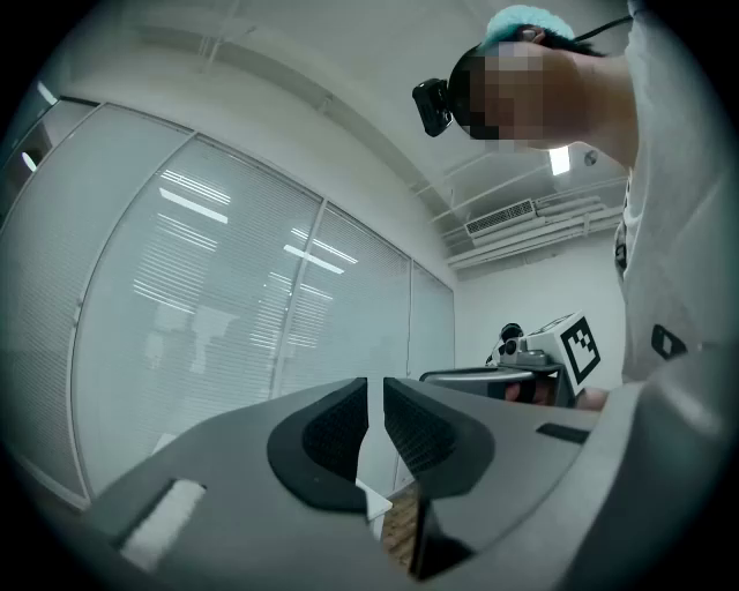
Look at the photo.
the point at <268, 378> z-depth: 74.9 centimeters
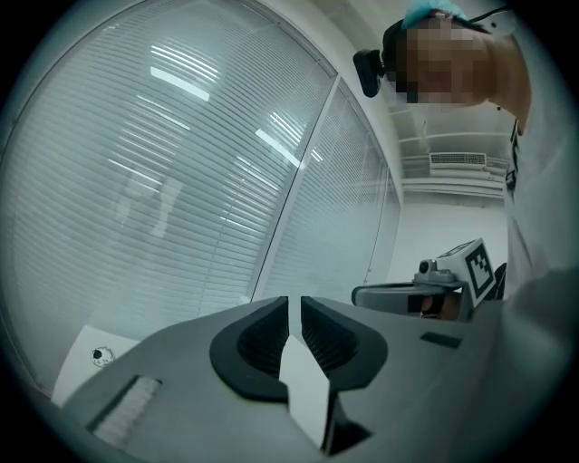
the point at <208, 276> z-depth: 36.2 centimeters
